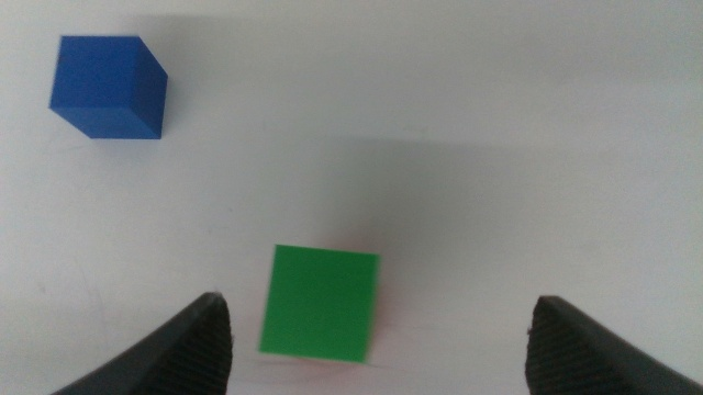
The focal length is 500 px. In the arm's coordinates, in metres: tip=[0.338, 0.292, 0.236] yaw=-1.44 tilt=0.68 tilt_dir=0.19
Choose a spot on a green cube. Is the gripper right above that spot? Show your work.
Green cube: pixel (319, 319)
Going straight down, the gripper lands at: (375, 351)
Error right in the picture ≈ -0.026 m
Error up in the picture ≈ 0.010 m
Picture right, in the arm's axes = (cos(yaw), sin(yaw)) = (cos(-1.44), sin(-1.44)) = (0.130, -0.991)
Picture up, in the arm's axes = (-sin(yaw), cos(yaw)) = (0.991, 0.130)
Move = error right × picture right + error up × picture up = -0.026 × (0.130, -0.991) + 0.010 × (0.991, 0.130) = (0.007, 0.027) m
Goal = tip + move = (0.338, 0.292) + (0.007, 0.027) = (0.345, 0.319) m
Length of the move = √(0.007² + 0.027²) = 0.028 m
Lined up (within 0.02 m)? 0.028 ≥ 0.02, so no
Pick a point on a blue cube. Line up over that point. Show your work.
Blue cube: pixel (108, 94)
Going straight down, the gripper lands at: (375, 351)
Error right in the picture ≈ -0.166 m
Error up in the picture ≈ 0.149 m
Picture right, in the arm's axes = (cos(yaw), sin(yaw)) = (cos(-1.44), sin(-1.44)) = (0.130, -0.991)
Picture up, in the arm's axes = (-sin(yaw), cos(yaw)) = (0.991, 0.130)
Move = error right × picture right + error up × picture up = -0.166 × (0.130, -0.991) + 0.149 × (0.991, 0.130) = (0.126, 0.184) m
Goal = tip + move = (0.338, 0.292) + (0.126, 0.184) = (0.464, 0.476) m
Length of the move = √(0.126² + 0.184²) = 0.223 m
Lined up to begin with (within 0.02 m)? 0.223 ≥ 0.02, so no
